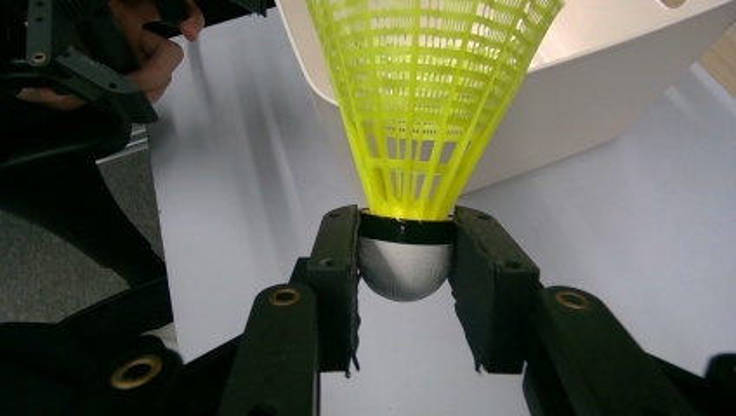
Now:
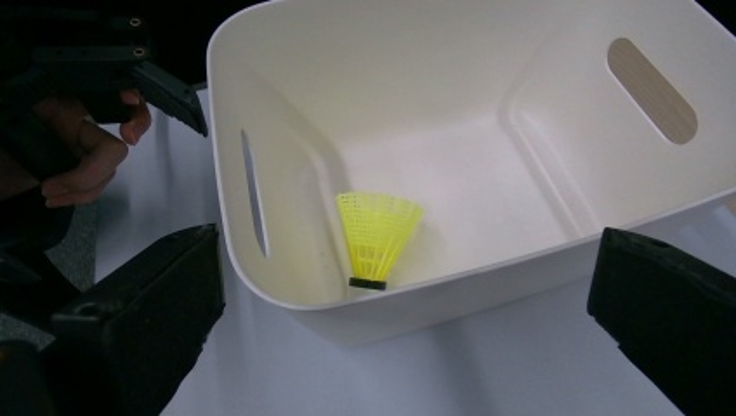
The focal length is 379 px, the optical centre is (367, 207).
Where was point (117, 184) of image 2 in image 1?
[163, 105]
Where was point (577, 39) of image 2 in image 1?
out of view
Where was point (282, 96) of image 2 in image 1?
out of view
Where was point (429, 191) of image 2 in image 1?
hidden
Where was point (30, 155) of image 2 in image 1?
[107, 50]
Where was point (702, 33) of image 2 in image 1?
out of view
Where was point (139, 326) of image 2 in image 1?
on the gripper
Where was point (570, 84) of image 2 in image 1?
out of view
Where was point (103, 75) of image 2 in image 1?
out of view
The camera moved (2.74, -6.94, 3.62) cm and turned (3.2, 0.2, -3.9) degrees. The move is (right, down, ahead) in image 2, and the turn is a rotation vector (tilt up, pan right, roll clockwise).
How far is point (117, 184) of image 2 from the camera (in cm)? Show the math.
Match in image 1: (163, 105)
Lens distortion: small
Without the rotation = (163, 105) rotated by (-3.2, -0.2, 3.9) degrees = (171, 114)
Shift in y = 114 - 184 = -70 px
Pixels from centre = 114 - 207 = -93 px
Depth = (focal length * move down - pixels from centre * move ahead) / shift = (379 * (-6.94) - (-93) * 3.62) / (-70) = (-2630.26 - (-336.66)) / (-70) = -2293.6 / (-70) = 32.8 cm
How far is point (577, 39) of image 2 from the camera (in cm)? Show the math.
Match in image 1: out of view, so can't triangulate
Depth by eye ~ 27.7 cm
